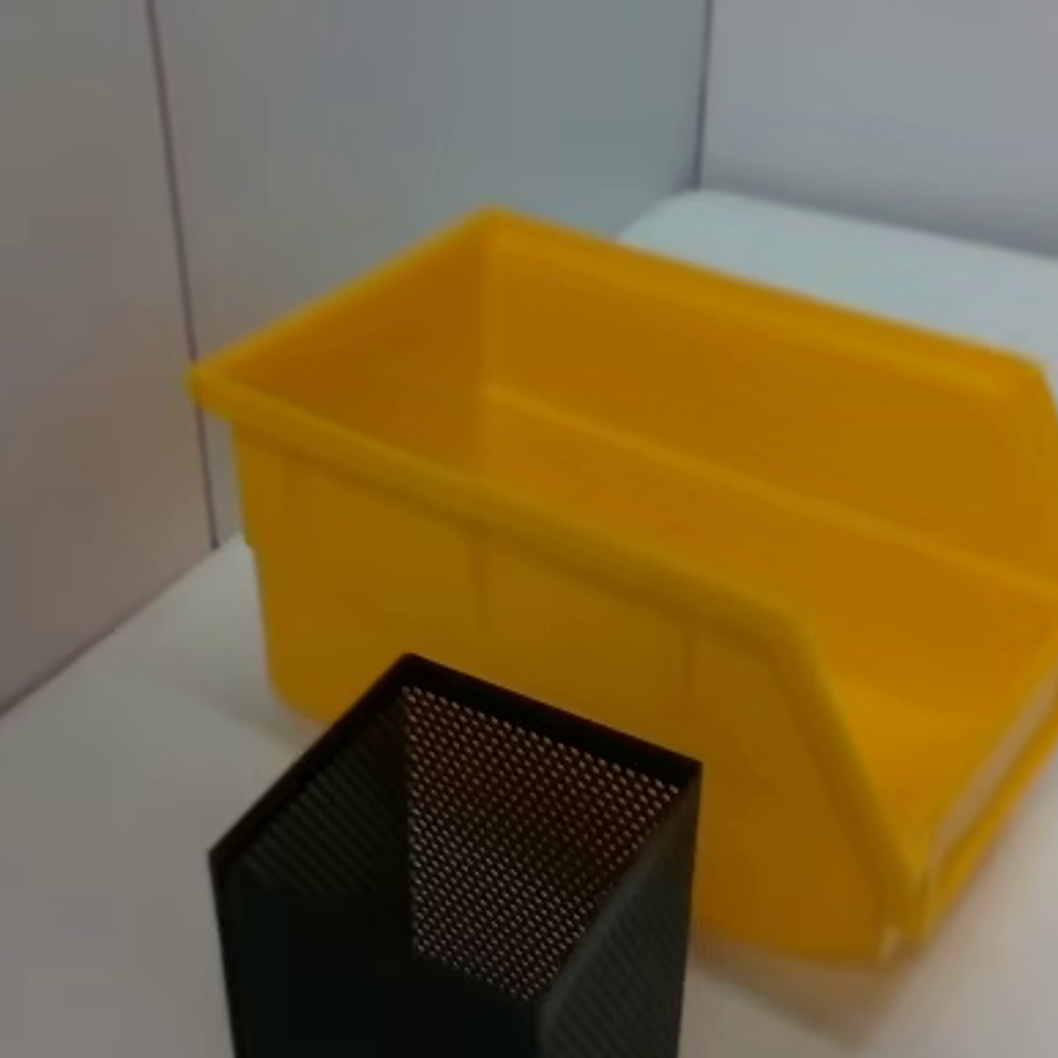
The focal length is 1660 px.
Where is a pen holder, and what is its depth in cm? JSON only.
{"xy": [466, 939], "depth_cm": 39.9}
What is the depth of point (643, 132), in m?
0.816
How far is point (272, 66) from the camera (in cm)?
54.6
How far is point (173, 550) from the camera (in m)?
0.575
